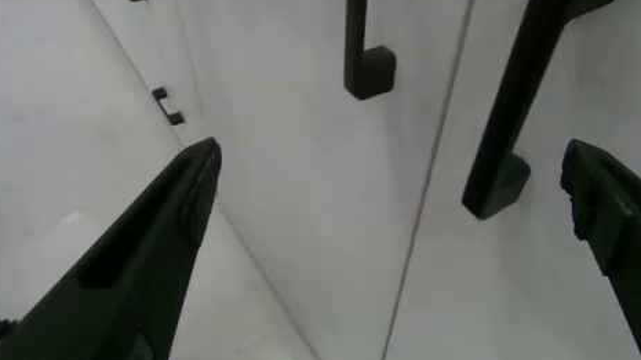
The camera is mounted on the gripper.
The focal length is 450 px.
Would you say the point at (553, 29) lies more than 7 centimeters from where the camera is?
Answer:
Yep
Measure the straight-line distance from the point at (72, 326) to the point at (553, 29). Give it in cm.
Answer:
11.3 centimeters
How far from the point at (64, 44) is the point at (470, 357)? Give it in cm.
Answer:
136.9 centimeters
Find the distance between the point at (280, 40) and the camera. Give it in cm.
Answer:
29.1 centimeters
